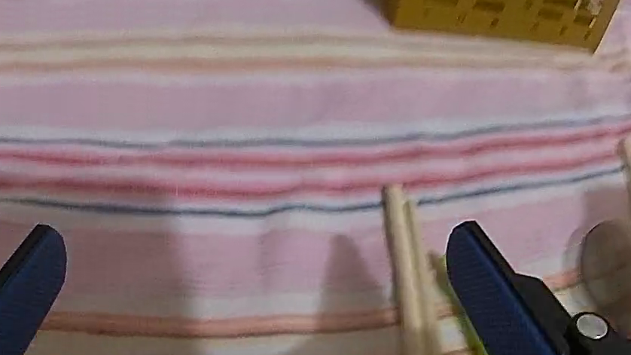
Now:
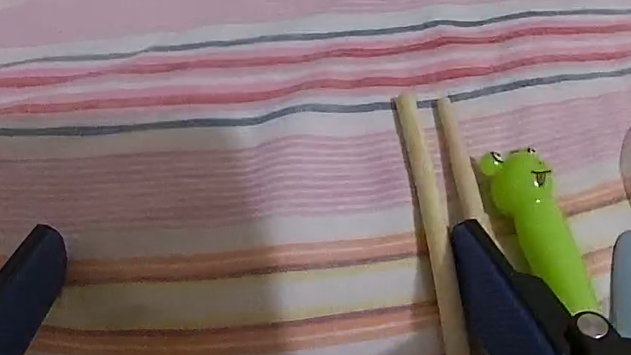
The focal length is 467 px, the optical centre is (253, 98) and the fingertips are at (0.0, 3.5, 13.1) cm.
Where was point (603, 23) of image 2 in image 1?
[563, 135]
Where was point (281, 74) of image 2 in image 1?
[281, 175]
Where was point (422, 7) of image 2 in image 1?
[405, 119]
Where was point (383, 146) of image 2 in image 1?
[364, 242]
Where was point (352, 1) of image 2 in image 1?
[345, 112]
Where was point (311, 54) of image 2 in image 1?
[307, 159]
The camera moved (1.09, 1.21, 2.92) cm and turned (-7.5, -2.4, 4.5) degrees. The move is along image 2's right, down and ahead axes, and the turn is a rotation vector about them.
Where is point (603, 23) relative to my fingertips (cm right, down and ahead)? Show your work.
In image 1: (563, 135)
Lens distortion: too large to triangulate
Estimated depth ≈ 15.2 cm
Right of the camera ≈ 14.6 cm
Down from the camera ≈ -3.1 cm
From the fingertips = (right, down, depth) - fingertips = (14.6, -3.1, 15.2) - (0.0, 3.5, 13.1) = (14.6, -6.6, 2.1) cm
Would the fingertips close on that exact spot? no
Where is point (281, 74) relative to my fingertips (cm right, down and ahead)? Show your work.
In image 1: (281, 175)
Lens distortion: small
Corrected for the turn = (281, 175) rotated by (7.5, 2.4, -4.5) degrees = (304, 110)
Shift in y = 110 - 74 = 36 px
Pixels from centre = 110 - 98 = 12 px
Depth = (focal length × move down - pixels from centre × move ahead) / shift = (467 × 1.21 - 12 × 2.92) / 36 = (565.07 - 35.04) / 36 = 530.03 / 36 = 14.7 cm
Right of the camera = (x - centre x) × depth / focal length = (281 - 253) × 14.7 / 467 = 0.9 cm
Down from the camera = (y - centre y) × depth / focal length = (74 - 98) × 14.7 / 467 = -0.8 cm
From the fingertips = (right, down, depth) - fingertips = (0.9, -0.8, 14.7) - (0.0, 3.5, 13.1) = (0.9, -4.3, 1.6) cm
Would the fingertips close on that exact spot? no
